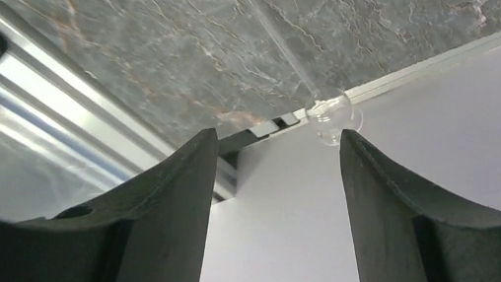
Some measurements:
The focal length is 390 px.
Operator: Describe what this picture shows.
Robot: Two dark gripper fingers reach toward a clear, thin object with a rounded end, near a gray marbled surface and a plain pale surface.
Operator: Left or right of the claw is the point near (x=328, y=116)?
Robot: Easy: right.
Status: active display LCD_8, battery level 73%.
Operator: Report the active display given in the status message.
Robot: The active display is LCD_8.
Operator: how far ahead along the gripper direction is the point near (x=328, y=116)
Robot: 0.086 m more.
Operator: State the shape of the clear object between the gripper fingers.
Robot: It is a long, thin rod with a rounded end.
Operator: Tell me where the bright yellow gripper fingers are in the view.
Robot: The fingers are black, not yellow; they're at the bottom.
